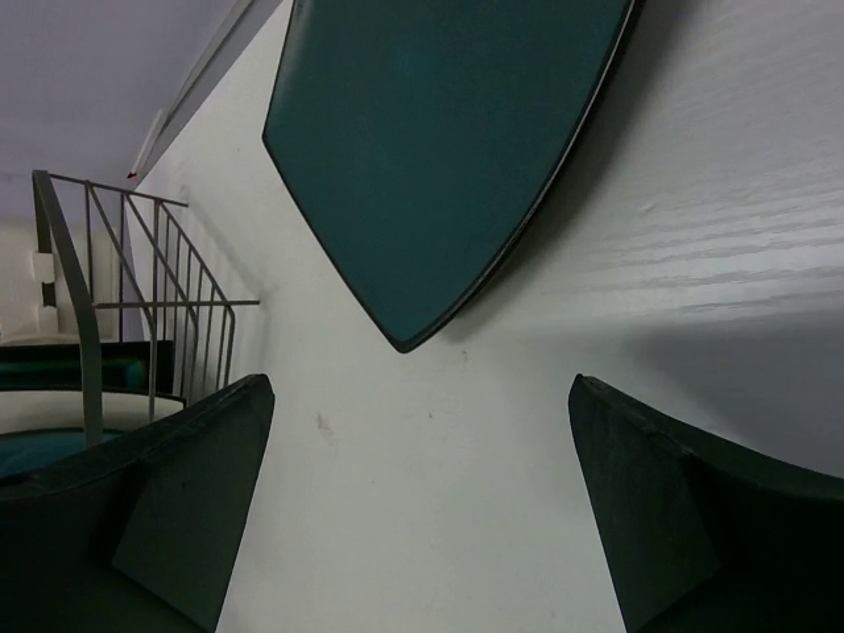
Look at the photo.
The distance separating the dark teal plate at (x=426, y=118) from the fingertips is 0.105 metres.
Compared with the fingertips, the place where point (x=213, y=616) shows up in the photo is lower.
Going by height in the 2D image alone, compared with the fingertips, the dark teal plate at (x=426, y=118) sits higher.
